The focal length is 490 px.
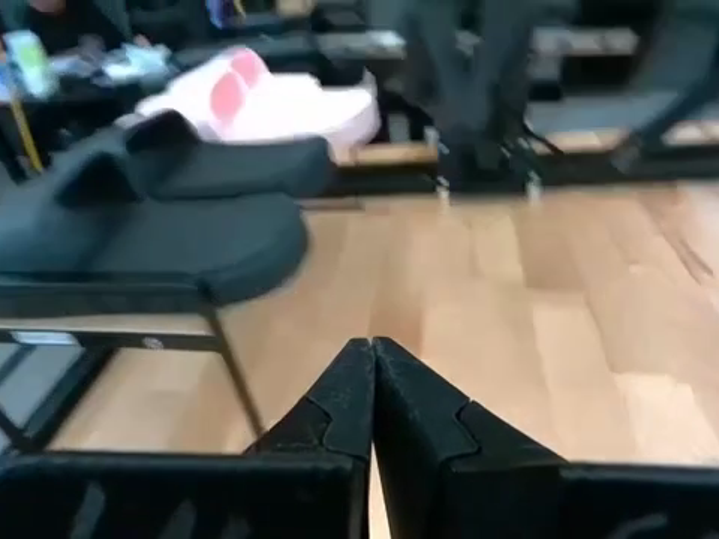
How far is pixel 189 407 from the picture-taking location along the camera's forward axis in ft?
1.262

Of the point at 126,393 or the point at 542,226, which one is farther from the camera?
the point at 542,226

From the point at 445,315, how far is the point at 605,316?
131mm

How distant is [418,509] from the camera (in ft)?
0.225

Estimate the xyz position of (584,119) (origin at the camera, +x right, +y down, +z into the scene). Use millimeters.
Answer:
(347, -233, 777)

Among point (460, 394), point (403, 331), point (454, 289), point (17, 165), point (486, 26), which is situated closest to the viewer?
point (460, 394)

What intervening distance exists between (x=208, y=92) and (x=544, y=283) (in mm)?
348

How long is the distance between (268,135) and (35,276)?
208 millimetres

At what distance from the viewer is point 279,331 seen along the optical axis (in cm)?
45.1

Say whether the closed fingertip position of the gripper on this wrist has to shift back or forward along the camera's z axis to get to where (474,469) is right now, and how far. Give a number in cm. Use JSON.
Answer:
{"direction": "back", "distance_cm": 5.6}

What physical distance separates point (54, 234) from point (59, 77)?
2306mm

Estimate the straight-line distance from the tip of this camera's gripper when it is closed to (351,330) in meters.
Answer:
0.335

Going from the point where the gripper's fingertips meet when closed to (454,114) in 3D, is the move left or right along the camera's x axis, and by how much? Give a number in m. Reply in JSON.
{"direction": "right", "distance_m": 0.046}

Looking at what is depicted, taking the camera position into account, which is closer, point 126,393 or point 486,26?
point 486,26

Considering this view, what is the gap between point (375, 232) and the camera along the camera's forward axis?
0.576 m

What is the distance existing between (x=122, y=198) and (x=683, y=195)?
1.894ft

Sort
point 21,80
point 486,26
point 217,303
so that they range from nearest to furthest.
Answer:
point 217,303 → point 486,26 → point 21,80

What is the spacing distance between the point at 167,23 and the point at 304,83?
1900 mm

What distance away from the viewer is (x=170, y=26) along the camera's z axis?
2010mm

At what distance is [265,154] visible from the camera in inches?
13.67

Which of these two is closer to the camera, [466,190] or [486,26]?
[486,26]

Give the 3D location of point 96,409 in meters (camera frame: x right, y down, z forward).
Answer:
(-0.223, 0.119, 0.391)

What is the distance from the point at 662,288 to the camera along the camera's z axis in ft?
1.458

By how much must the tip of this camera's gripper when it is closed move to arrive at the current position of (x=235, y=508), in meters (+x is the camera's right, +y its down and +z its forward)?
(-0.010, -0.003, -0.076)

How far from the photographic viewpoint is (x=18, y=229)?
0.237 m

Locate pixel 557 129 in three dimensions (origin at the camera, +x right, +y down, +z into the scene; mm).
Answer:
(294, -209, 748)

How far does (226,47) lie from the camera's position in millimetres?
969
